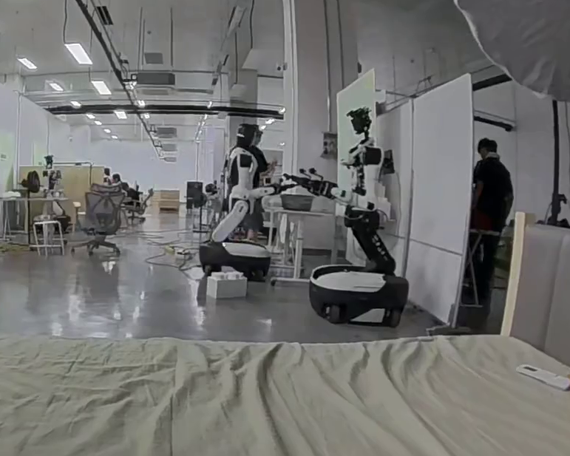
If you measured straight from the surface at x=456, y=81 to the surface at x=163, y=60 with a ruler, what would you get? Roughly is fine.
approximately 608 cm

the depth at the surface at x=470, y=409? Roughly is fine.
approximately 76 cm

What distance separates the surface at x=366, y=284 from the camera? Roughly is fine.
approximately 300 cm

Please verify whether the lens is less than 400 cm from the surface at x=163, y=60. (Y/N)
N

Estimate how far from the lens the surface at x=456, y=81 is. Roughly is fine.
approximately 292 cm

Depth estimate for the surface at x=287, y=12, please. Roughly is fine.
approximately 627 cm

